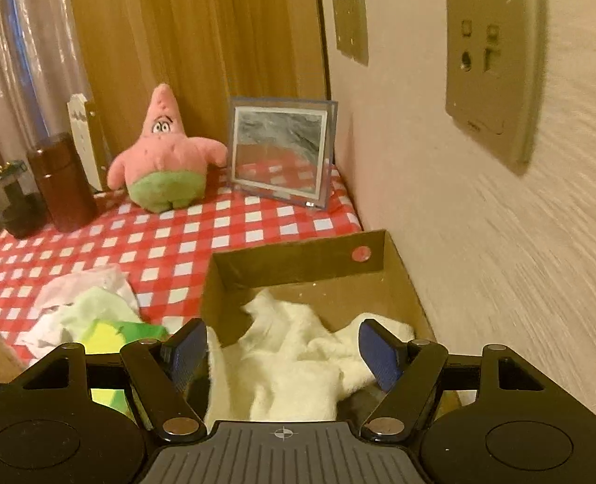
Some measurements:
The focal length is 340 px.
1. The spot at (x=518, y=81) is how far from the camera, in centimeters? A rough figure will do. Number only.
12
2. What's the front-to-back distance from the spot at (x=522, y=53) to the spot at (x=298, y=396), relative to the camera, in centimeters? A rough figure will do. Number only.
13
3. Next, the distance between the spot at (x=518, y=81) and the spot at (x=146, y=357). Use centimeters. A rough figure will do. Number only.
17
4. Report the depth value at the spot at (x=222, y=151). Use centimeters. A rough figure will do. Number only.
63
5. Tell me the distance from the viewpoint to the spot at (x=180, y=285). Use centimeters. A rough figure will do. Number only.
46
6. Can you estimate how far the spot at (x=180, y=285) is from the spot at (x=522, y=53), in centimeters? A rough figure will do. Number only.
46
7. For the log: distance between the spot at (x=298, y=396) and the spot at (x=222, y=151), in centimeters? A rough figure will do. Number only.
51
8. is the spot at (x=491, y=325) nearer to camera compared to the spot at (x=146, y=357)
(Y/N)
N.
